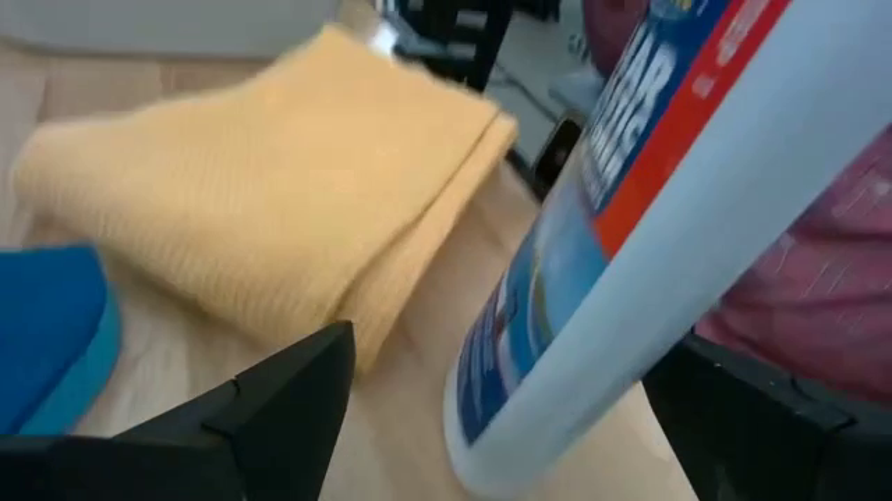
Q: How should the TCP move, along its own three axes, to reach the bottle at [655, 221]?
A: Right: 0.021 meters, then up: 0.037 meters, then back: 0.031 meters.
